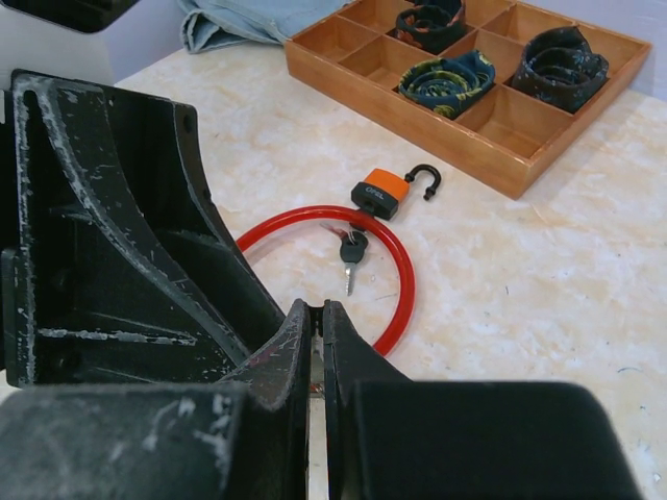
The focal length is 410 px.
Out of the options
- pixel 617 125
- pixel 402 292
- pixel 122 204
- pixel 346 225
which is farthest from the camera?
pixel 617 125

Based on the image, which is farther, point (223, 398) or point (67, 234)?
point (67, 234)

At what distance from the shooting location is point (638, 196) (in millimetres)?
397

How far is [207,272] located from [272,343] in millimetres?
75

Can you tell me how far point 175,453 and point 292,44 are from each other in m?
0.56

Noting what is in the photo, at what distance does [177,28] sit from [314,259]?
0.52m

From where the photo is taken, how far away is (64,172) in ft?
0.40

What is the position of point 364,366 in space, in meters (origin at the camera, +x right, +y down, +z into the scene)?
(0.007, 0.024, 0.087)

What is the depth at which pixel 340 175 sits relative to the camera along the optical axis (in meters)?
0.44

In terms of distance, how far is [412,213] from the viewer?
15.98 inches

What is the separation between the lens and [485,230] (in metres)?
0.39

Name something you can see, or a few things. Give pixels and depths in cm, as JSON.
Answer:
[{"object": "black-headed key", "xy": [352, 250], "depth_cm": 37.4}]

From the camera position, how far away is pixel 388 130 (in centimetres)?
47.8

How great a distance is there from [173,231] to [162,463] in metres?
0.15

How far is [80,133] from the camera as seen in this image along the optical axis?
114 mm

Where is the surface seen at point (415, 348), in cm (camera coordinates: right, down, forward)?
(6.6, 7.6, 32.8)

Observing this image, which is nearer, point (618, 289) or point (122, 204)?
point (122, 204)

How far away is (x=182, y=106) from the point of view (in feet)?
0.54
